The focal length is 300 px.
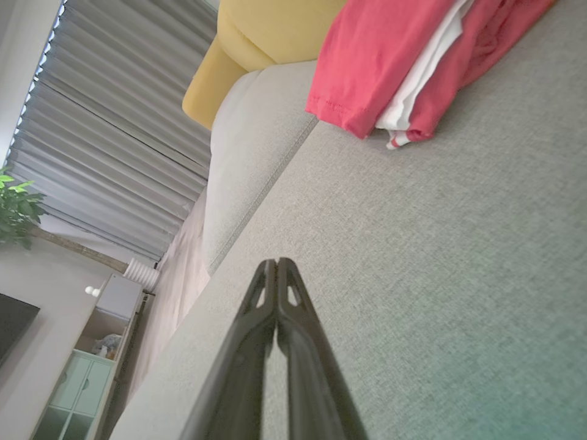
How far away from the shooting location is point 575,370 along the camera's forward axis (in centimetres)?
9.8

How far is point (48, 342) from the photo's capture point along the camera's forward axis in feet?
7.33

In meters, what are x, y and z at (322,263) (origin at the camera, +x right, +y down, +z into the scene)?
(0.021, 0.032, 0.221)

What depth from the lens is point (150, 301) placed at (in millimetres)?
3001

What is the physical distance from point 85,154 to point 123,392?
2633mm

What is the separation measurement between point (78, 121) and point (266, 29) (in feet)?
10.37

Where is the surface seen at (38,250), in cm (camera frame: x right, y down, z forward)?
(-267.5, 31.5, 291.5)

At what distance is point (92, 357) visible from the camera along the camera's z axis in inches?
80.34

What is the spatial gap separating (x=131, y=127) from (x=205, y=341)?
12.070 feet

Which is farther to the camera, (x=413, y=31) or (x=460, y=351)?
(x=413, y=31)

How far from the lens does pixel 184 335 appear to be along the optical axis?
398 millimetres

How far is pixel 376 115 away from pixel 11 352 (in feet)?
9.84

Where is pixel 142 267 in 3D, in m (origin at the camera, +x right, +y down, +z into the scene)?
(-1.717, 0.541, 3.268)

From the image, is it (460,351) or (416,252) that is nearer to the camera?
(460,351)

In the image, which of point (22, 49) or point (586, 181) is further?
point (22, 49)

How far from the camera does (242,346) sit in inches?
2.57

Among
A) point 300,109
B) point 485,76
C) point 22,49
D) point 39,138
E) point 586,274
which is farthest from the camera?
point 39,138

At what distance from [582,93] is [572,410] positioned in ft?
0.44

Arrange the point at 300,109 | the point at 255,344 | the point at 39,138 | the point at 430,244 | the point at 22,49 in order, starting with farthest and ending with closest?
the point at 39,138 → the point at 22,49 → the point at 300,109 → the point at 430,244 → the point at 255,344

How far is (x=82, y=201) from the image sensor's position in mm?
3526

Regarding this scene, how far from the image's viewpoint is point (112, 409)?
218.5 cm

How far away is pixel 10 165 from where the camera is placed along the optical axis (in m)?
3.19

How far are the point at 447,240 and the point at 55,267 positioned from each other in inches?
148.31
